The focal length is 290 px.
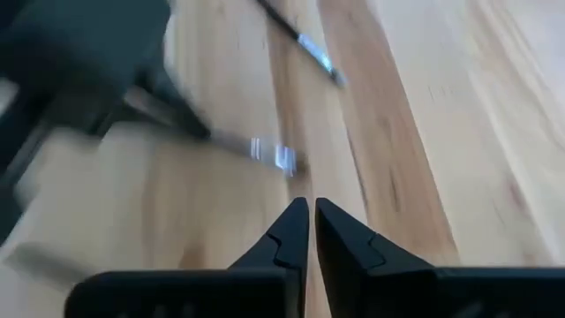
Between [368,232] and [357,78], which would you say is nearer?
[368,232]

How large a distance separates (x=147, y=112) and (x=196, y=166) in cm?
5.0

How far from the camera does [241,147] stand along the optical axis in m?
0.199

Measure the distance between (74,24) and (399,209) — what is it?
16.7 cm

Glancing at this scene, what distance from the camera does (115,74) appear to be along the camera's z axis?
0.097m

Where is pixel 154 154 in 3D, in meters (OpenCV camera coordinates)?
(-0.099, -0.004, 0.209)

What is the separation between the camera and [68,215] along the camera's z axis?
20.2 centimetres

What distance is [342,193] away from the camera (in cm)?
17.5

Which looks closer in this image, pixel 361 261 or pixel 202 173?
pixel 361 261

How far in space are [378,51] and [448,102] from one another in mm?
62

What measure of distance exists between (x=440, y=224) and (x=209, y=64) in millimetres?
202

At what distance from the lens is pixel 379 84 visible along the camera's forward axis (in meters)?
0.199

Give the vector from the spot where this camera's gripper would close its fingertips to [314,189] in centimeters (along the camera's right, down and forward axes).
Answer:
(0.6, 0.0, 6.9)

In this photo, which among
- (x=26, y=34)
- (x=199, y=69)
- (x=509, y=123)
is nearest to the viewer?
(x=26, y=34)

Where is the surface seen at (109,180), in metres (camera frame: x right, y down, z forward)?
(-0.130, 0.015, 0.207)

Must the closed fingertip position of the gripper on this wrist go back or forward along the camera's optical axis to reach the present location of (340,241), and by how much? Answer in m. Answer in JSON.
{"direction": "back", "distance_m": 0.036}

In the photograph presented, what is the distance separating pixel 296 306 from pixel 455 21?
23.9cm

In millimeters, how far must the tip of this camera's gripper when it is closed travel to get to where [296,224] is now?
30

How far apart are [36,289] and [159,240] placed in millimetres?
87

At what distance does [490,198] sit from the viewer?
15.9 centimetres

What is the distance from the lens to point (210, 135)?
207mm

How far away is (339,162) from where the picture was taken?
0.182m

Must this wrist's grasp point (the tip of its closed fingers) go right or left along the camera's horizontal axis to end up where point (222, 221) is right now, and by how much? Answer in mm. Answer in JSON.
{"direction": "left", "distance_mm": 52}

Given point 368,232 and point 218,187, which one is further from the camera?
point 218,187

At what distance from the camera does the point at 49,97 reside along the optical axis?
11.8 cm

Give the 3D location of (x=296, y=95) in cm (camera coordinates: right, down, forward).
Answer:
(0.6, -4.6, 20.7)

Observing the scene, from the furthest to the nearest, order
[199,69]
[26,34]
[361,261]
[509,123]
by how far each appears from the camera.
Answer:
[199,69] > [509,123] > [26,34] > [361,261]
